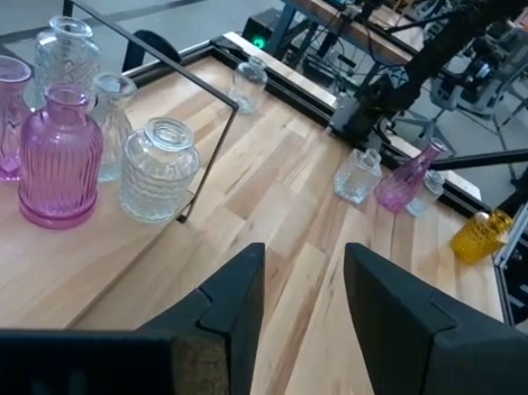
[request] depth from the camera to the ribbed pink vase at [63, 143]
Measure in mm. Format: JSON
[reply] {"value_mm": 284}
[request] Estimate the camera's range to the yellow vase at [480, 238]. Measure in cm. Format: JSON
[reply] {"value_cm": 65.5}
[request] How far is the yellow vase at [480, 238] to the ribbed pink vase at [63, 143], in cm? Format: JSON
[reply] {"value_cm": 66.3}
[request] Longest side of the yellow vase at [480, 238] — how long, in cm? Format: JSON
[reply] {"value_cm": 11.1}
